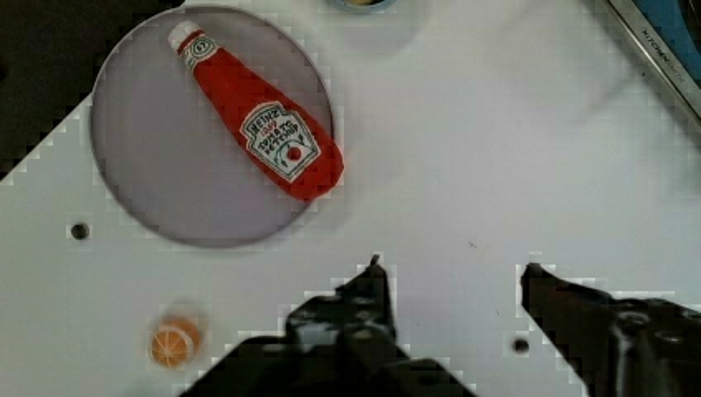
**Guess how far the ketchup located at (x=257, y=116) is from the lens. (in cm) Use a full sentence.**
The z-distance from the camera to the ketchup located at (x=257, y=116) is 44.7 centimetres.

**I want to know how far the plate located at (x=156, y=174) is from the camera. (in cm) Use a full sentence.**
The plate located at (x=156, y=174) has a depth from the camera of 50.1 centimetres.

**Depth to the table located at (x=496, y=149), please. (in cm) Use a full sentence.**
Along the camera's viewing axis, the table located at (x=496, y=149) is 52.9 centimetres out.

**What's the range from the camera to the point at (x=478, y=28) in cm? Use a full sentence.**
The point at (x=478, y=28) is at a depth of 52.3 centimetres.

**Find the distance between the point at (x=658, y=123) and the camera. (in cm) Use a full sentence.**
The point at (x=658, y=123) appears at a camera distance of 52.8 centimetres.

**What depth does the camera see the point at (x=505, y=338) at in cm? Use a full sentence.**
The distance from the camera to the point at (x=505, y=338) comes out to 51.5 centimetres.

